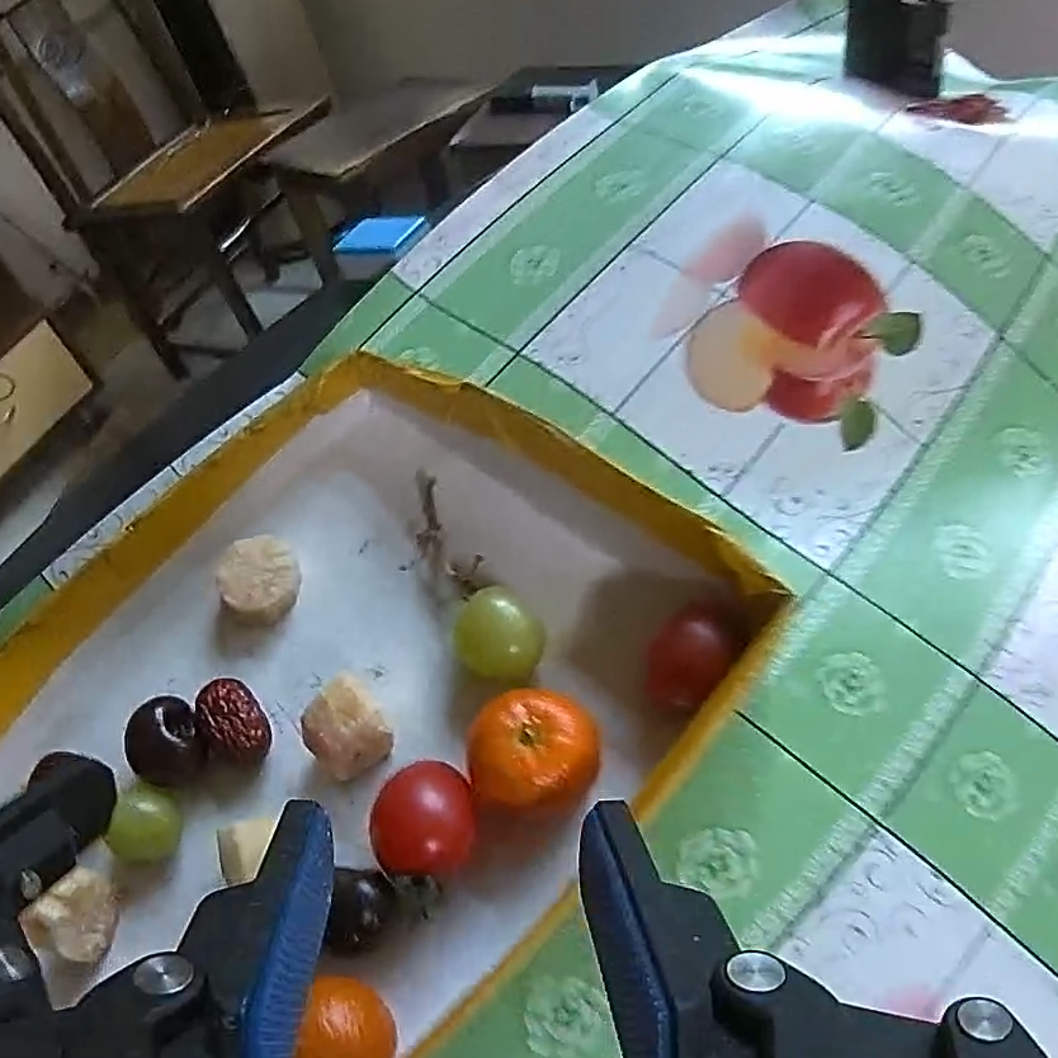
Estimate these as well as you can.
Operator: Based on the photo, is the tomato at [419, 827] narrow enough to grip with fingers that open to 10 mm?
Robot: No.
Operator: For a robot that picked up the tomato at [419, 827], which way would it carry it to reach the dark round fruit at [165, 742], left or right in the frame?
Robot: Left.
